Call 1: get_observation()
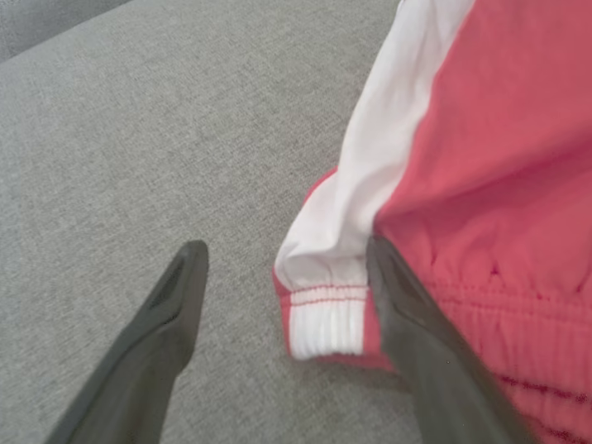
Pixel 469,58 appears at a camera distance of 141 millimeters.
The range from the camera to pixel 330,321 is 102 millimeters.
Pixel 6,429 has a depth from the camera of 119 millimeters.
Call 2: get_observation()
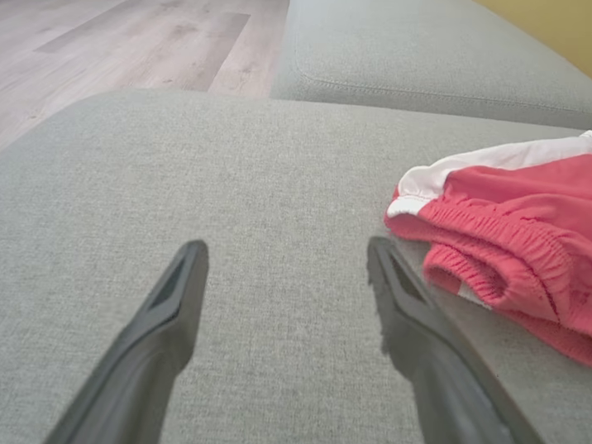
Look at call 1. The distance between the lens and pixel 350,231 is 103 millimeters.
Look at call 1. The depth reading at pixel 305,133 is 163 millimeters.
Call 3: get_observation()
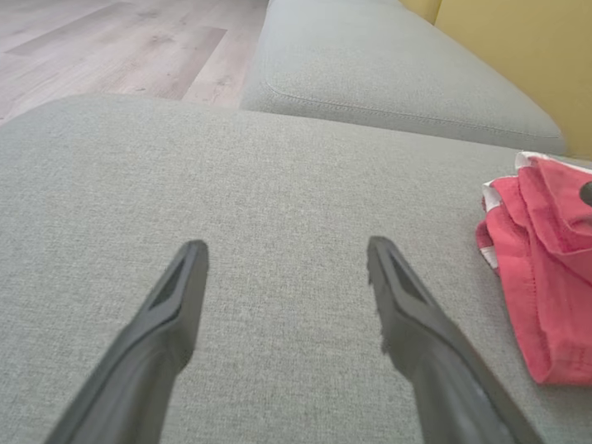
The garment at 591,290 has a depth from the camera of 216 millimeters.
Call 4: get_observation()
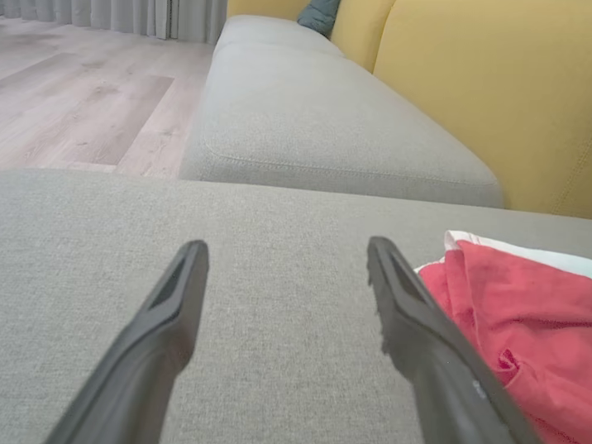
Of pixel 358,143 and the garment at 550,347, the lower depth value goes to the garment at 550,347.
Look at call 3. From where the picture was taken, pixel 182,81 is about 1512 millimeters away.
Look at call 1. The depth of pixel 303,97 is 173 millimeters.
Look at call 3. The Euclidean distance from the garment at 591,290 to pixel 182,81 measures 1535 millimeters.
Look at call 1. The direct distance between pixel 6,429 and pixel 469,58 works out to 193 millimeters.
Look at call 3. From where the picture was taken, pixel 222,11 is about 2624 millimeters away.
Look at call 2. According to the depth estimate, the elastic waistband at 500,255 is 197 millimeters from the camera.
